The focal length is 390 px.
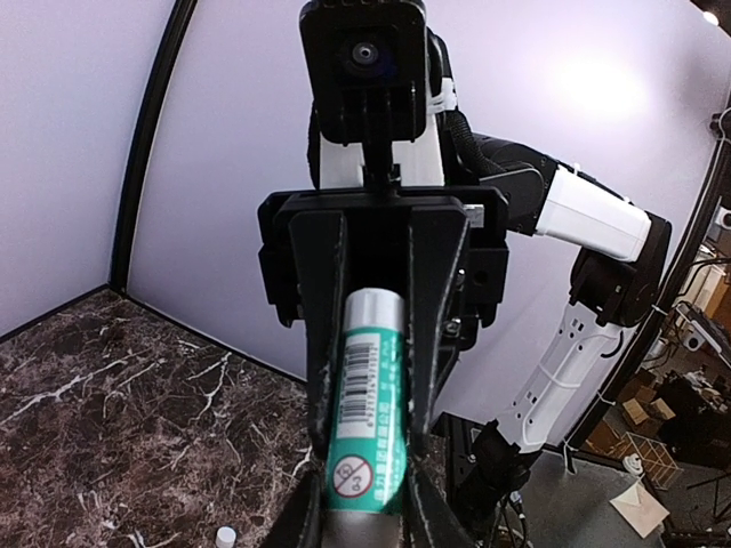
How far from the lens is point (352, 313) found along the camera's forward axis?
10.6 centimetres

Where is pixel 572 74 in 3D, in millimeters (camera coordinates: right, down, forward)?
(351, -326, 511)

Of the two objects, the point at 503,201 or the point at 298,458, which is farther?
the point at 298,458

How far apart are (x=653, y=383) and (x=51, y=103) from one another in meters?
4.207

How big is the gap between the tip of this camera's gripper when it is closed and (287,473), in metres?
0.436

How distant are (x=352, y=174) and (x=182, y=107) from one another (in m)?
0.647

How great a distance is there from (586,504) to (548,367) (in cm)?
39.9

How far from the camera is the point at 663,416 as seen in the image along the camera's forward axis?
2450 millimetres

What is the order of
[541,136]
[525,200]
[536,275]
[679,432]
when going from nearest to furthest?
[525,200]
[541,136]
[536,275]
[679,432]

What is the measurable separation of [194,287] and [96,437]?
0.401 m

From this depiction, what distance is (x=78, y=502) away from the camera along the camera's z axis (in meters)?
0.295

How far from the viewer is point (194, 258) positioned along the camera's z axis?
724 mm

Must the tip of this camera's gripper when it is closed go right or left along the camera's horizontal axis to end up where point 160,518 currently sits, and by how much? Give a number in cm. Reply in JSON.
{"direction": "left", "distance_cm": 21.3}

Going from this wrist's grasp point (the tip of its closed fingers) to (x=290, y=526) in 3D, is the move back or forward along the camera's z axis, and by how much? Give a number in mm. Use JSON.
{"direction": "back", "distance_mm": 28}

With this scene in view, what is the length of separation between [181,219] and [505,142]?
0.645 metres

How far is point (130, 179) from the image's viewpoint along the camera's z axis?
66.6 centimetres

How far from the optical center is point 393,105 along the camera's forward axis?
0.113m

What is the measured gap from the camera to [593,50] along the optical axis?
1.605 ft

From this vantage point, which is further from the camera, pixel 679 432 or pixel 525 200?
pixel 679 432

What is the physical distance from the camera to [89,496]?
0.309m

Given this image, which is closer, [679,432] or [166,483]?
[166,483]

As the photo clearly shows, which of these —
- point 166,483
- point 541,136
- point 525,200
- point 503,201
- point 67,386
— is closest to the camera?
point 503,201

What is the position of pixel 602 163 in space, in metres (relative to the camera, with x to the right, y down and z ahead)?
(0.408, -0.185, 0.543)

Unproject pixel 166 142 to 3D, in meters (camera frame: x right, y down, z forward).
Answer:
(-0.367, -0.258, 0.667)

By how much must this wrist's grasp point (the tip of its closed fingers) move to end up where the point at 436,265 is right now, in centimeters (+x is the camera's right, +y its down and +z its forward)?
(2.2, -5.7, 2.3)

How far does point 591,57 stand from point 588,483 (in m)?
0.785

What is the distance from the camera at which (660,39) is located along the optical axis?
0.450 m
